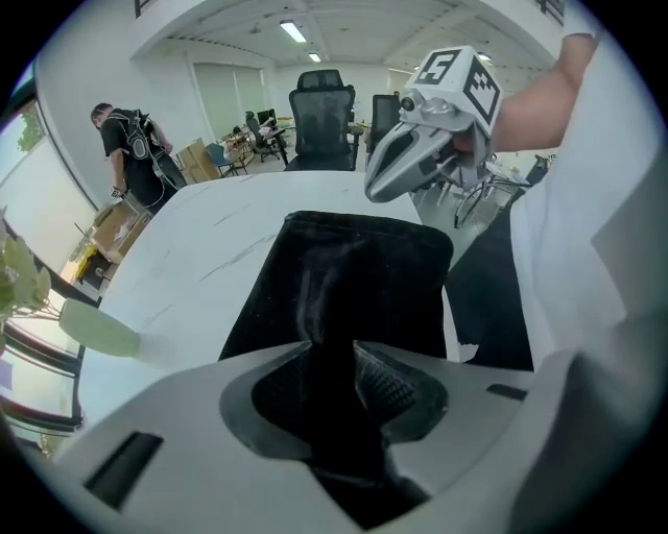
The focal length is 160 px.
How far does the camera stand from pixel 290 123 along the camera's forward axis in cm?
354.5

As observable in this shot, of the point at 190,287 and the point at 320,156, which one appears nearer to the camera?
the point at 190,287

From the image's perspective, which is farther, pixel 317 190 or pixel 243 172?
pixel 243 172

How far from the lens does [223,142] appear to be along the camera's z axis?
235.2 cm

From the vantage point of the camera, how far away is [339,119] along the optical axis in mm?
968

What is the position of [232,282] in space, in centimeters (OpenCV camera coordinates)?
(-14.0, 2.3, 19.6)

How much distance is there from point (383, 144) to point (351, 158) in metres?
1.13

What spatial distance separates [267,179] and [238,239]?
21.1 cm

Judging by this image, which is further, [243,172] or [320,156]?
[243,172]

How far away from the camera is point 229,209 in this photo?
0.959 ft

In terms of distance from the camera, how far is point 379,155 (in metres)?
0.17

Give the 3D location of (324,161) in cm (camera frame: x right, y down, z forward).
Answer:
(-7.4, -84.3, 113.4)

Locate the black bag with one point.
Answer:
(355, 282)

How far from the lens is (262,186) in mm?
340

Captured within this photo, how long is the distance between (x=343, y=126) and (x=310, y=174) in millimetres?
1086

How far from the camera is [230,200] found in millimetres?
312

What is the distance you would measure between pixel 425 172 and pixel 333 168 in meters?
1.12

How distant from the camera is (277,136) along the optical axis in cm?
88.9
